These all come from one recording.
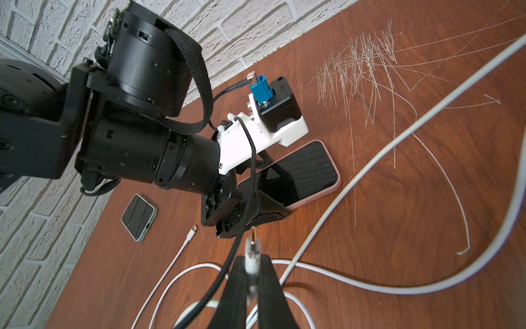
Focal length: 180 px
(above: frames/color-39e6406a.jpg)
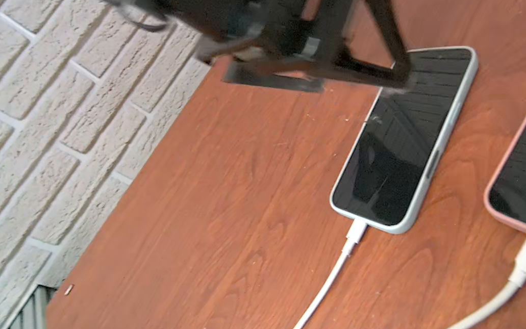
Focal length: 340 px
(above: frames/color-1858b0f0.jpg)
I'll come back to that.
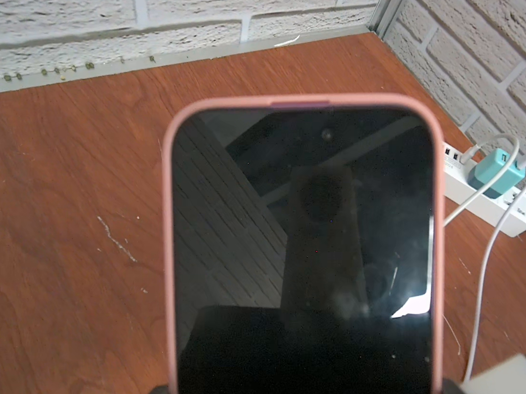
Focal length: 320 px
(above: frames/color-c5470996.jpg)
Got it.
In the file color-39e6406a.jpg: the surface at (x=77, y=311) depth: 17in
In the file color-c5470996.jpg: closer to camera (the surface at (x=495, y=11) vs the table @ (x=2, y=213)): the table @ (x=2, y=213)
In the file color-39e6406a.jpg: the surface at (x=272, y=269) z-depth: 3in
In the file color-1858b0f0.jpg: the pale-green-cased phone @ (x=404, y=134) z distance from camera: 10in
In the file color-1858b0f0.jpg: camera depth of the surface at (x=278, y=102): 17in
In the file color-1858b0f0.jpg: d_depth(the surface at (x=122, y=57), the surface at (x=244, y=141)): 8in
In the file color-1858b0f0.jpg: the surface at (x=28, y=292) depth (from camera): 26in
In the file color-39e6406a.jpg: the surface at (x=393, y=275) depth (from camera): 6in
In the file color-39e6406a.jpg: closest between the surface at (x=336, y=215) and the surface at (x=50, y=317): the surface at (x=336, y=215)
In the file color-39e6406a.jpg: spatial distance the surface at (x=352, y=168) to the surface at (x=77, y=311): 25in
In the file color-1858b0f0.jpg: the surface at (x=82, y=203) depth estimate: 26in
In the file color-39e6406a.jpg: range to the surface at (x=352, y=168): 9in
